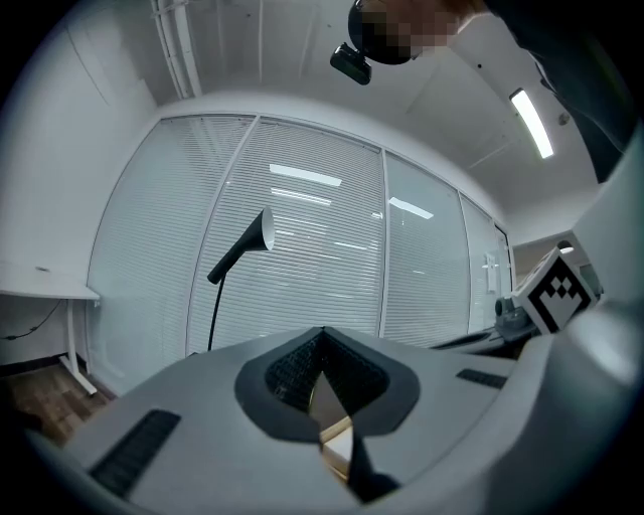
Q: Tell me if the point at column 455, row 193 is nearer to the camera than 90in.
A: Yes.
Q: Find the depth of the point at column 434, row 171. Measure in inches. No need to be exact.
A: 49in.
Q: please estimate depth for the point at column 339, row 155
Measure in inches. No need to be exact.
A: 39in.
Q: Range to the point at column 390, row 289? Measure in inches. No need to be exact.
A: 35in.
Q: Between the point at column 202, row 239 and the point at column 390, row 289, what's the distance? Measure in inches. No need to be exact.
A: 44in.
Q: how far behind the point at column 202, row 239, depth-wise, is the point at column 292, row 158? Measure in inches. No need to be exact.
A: 9in.
